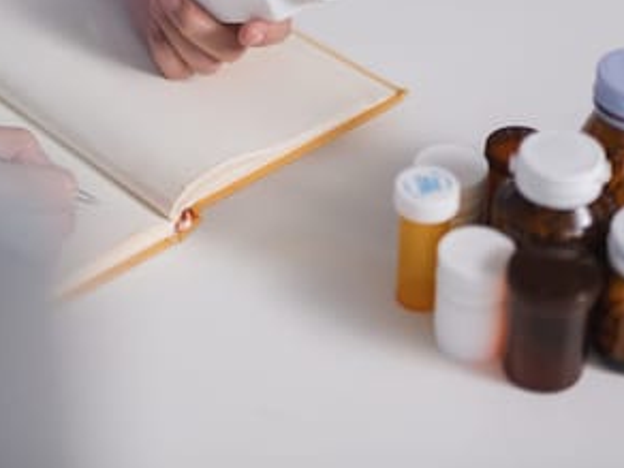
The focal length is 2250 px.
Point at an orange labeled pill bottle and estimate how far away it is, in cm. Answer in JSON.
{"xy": [422, 229], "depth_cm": 92.8}
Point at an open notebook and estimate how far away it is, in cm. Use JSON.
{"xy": [82, 107], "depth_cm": 103.9}
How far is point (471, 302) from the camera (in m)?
0.901
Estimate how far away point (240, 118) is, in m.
1.025
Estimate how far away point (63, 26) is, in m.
1.102
